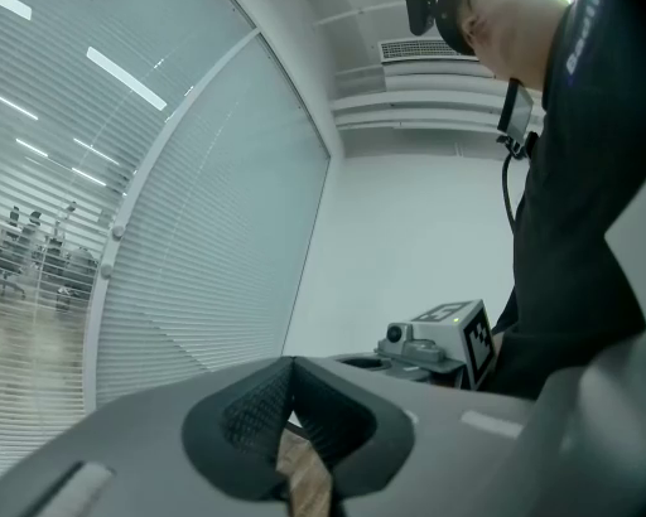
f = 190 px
Prompt: how far away is the spot at pixel [138, 155] from the spot at pixel [274, 133]
I need it in meters. Use a full sentence.
Response: Taking depth into account, the spot at pixel [274, 133] and the spot at pixel [138, 155] are 0.615 m apart.

Prompt: Calculate the distance from the spot at pixel [198, 259] to the spot at pixel [302, 156]. I need it in meters. Use a full sentence.
Response: A string stretched from the spot at pixel [198, 259] to the spot at pixel [302, 156] would measure 0.818 m.

Prompt: Which of these is closer to the viewer: the spot at pixel [274, 133] or the spot at pixel [400, 194]? Use a full sentence.
Response: Of the spot at pixel [274, 133] and the spot at pixel [400, 194], nearest the camera position is the spot at pixel [274, 133].

Prompt: delta depth the spot at pixel [198, 259] vs the spot at pixel [138, 155], in meters? Use a full sentence.
Response: Along the optical axis, the spot at pixel [198, 259] is offset behind the spot at pixel [138, 155] by 0.207 m.

